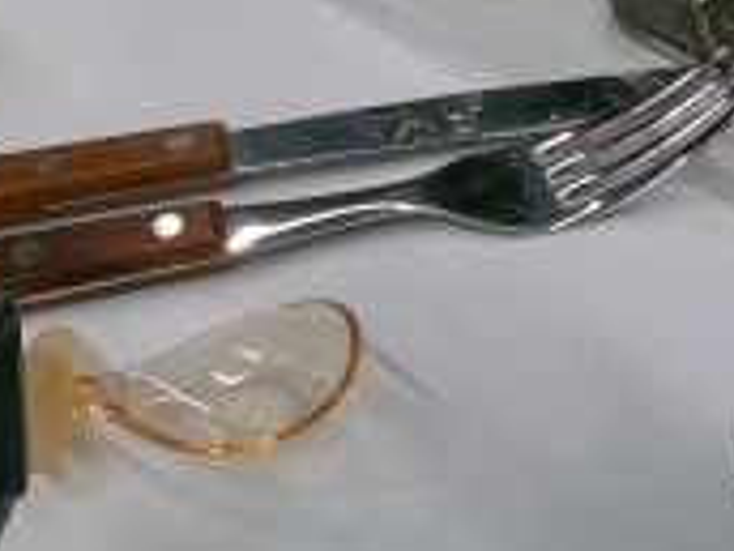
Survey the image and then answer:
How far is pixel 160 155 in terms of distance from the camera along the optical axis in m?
0.183

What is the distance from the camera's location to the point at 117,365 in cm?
16.5

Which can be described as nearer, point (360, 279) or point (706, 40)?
point (360, 279)

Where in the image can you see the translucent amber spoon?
(32, 390)

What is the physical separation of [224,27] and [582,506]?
14.3 cm

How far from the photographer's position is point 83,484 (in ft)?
0.489

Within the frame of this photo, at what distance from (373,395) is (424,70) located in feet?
0.285

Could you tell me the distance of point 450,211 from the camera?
0.181 meters

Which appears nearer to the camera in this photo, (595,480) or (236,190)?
(595,480)

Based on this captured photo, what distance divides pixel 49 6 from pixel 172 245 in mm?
101

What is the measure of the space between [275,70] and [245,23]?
20 mm

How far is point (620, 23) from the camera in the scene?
0.221 metres

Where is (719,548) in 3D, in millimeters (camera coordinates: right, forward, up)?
(51, 140, -40)

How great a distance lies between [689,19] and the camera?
8.06 inches

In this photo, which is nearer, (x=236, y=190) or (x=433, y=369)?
(x=433, y=369)

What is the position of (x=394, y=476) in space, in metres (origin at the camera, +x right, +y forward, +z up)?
(0.004, 0.150, -0.032)

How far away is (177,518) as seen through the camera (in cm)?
14.5

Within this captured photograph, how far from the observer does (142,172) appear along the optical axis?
0.597 feet
